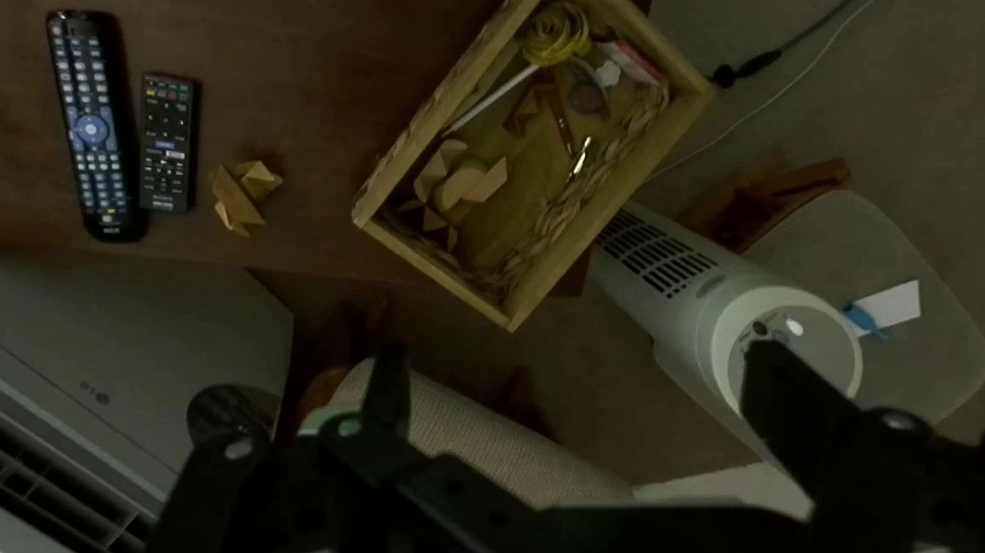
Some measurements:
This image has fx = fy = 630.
Question: Going by the picture, should the long remote at (83, 32) be shifted right or left to make it more off-centre?
Answer: left

Question: To set a cup down as far from the long remote at (83, 32) as possible, which side of the image should it go on, left or right?
Answer: right

